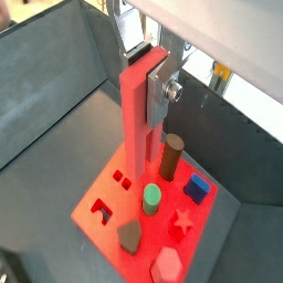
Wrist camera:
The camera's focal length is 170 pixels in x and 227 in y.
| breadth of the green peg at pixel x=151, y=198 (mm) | 33 |
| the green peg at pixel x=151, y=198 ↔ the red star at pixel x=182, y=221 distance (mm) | 63 |
